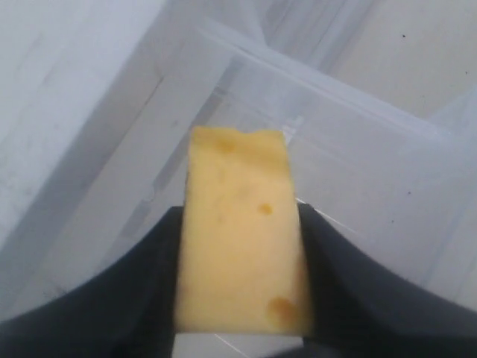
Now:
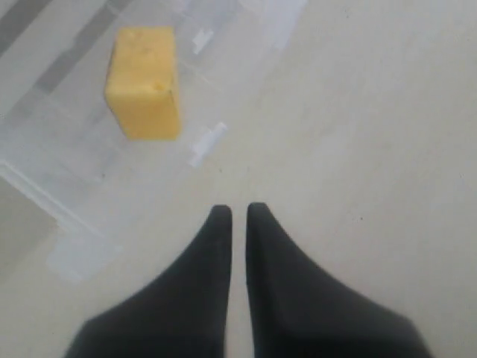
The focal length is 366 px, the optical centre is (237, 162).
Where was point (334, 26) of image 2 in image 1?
[442, 71]
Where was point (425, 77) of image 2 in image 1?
out of view
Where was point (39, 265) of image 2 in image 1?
out of view
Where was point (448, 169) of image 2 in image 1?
out of view
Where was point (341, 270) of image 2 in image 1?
out of view
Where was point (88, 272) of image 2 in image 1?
out of view
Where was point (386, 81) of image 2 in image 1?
out of view
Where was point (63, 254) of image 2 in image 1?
out of view
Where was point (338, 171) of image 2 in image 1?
out of view
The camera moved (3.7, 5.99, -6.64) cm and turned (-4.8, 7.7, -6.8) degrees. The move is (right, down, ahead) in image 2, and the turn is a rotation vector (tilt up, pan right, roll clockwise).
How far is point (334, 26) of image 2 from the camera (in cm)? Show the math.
Same point in image 1: (442, 71)
Lens distortion: small
Without the rotation = (442, 71) rotated by (4.8, -7.7, 6.8) degrees = (396, 66)
Parallax in x = 396 - 334 = 62 px
Pixels from centre = 396 - 237 = 159 px
Depth = (focal length × move right - pixels from centre × move ahead) / parallax = (366 × 3.7 - 159 × (-6.64)) / 62 = (1354.2 - (-1055.76)) / 62 = 2409.96 / 62 = 38.9 cm
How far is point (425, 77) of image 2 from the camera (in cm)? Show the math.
Same point in image 1: out of view, so can't triangulate
Depth ≈ 37.4 cm
